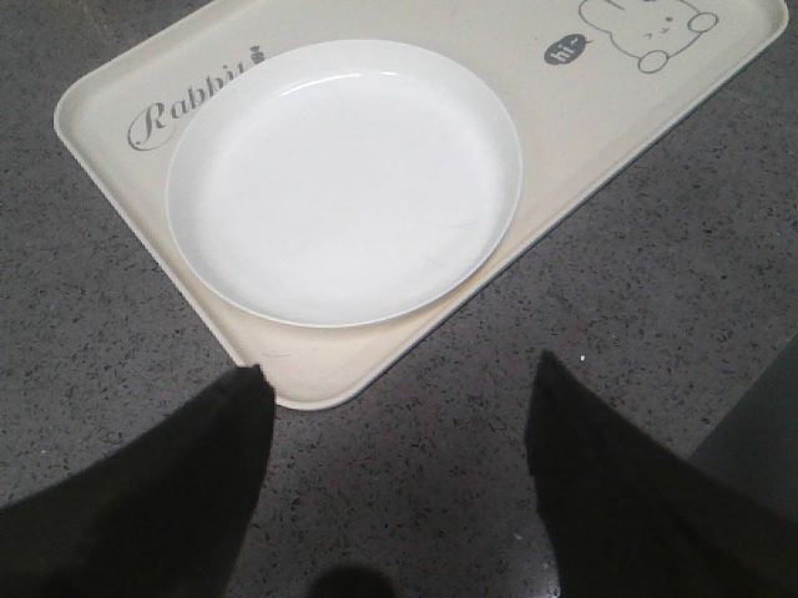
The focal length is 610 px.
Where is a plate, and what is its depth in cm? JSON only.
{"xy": [344, 183], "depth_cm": 33.4}
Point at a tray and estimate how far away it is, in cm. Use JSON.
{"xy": [594, 77], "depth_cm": 36.0}
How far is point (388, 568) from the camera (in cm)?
24.3
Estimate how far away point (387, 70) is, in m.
0.36
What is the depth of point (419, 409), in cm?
27.3
